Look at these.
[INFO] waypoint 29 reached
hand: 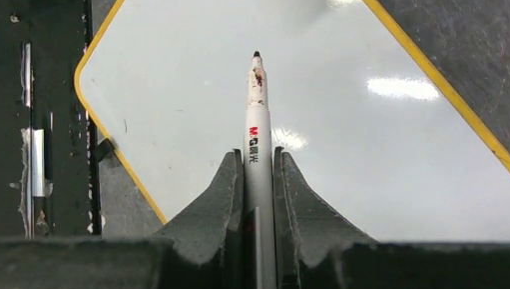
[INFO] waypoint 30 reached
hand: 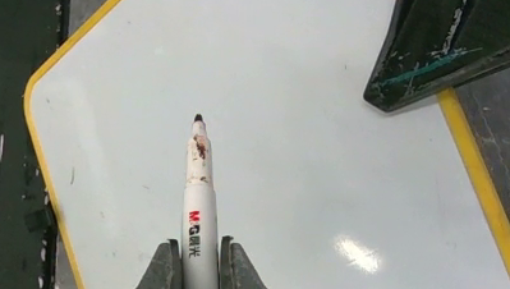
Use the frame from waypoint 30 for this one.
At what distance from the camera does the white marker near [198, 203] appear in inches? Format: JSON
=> {"estimate_in": 6.1}
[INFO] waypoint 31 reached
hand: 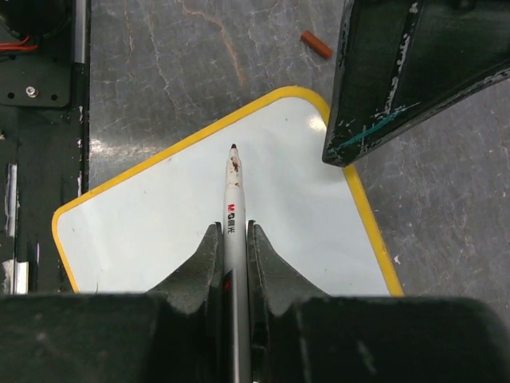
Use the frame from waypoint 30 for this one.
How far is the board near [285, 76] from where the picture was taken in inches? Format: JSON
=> {"estimate_in": 10.4}
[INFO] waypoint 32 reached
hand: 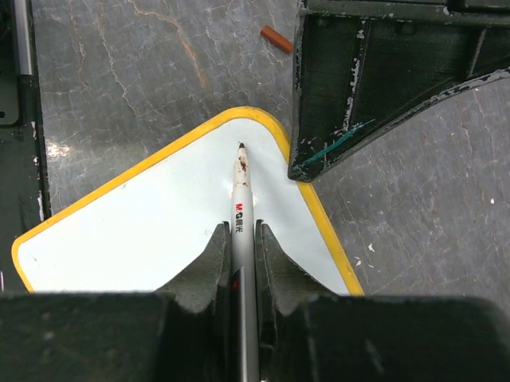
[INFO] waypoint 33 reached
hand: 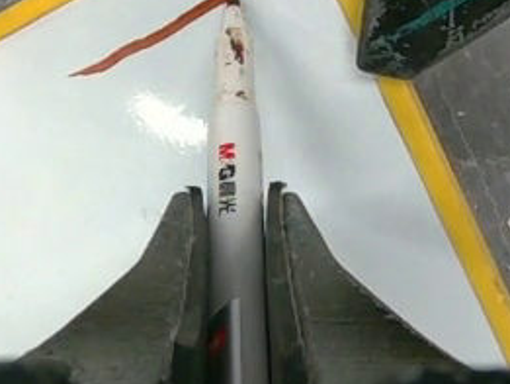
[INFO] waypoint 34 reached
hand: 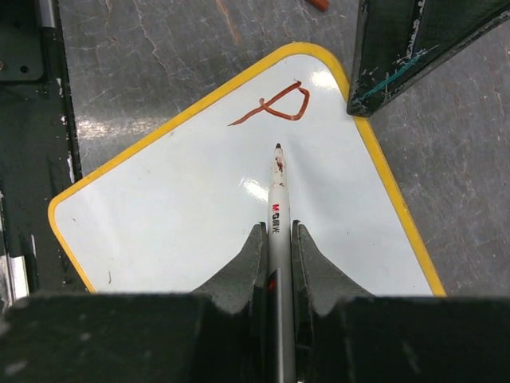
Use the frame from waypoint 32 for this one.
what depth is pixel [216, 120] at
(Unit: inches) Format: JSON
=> {"estimate_in": 7.2}
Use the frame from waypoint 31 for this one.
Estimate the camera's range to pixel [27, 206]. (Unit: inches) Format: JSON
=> {"estimate_in": 13.2}
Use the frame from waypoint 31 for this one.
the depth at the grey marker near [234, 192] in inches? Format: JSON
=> {"estimate_in": 6.2}
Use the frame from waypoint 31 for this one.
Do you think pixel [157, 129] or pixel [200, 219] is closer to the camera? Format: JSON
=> {"estimate": "pixel [200, 219]"}
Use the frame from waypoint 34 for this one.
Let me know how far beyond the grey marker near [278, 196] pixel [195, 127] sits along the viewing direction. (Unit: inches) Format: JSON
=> {"estimate_in": 2.4}
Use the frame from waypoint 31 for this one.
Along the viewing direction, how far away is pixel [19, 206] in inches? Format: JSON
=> {"estimate_in": 13.1}
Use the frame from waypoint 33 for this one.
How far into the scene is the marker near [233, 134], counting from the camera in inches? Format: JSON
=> {"estimate_in": 6.0}
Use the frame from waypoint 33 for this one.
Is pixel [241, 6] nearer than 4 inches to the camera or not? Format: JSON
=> {"estimate": false}
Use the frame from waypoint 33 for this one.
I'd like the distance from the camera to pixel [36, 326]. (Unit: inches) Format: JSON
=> {"estimate_in": 9.5}
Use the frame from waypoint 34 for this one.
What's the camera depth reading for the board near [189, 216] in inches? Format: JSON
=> {"estimate_in": 9.6}
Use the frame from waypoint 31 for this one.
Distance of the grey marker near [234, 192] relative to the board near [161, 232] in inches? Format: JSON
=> {"estimate_in": 4.6}
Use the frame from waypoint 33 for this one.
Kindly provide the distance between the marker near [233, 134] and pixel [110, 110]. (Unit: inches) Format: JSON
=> {"estimate_in": 2.4}
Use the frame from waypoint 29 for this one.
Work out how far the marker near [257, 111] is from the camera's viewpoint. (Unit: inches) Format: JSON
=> {"estimate_in": 6.2}
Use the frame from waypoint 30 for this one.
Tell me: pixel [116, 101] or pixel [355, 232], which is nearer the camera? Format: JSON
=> {"estimate": "pixel [355, 232]"}
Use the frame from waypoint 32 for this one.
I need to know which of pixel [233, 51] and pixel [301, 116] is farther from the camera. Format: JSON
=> {"estimate": "pixel [233, 51]"}
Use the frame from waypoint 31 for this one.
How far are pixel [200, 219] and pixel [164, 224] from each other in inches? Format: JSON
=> {"estimate_in": 1.3}
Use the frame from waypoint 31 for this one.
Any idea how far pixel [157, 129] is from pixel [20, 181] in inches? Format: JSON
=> {"estimate_in": 5.7}
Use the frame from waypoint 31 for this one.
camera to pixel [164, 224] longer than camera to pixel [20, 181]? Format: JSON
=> {"estimate": false}
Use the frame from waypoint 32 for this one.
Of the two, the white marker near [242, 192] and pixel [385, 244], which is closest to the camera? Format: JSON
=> {"estimate": "white marker near [242, 192]"}
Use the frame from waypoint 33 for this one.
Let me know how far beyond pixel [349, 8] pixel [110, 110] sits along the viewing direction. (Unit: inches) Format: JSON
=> {"estimate_in": 1.2}
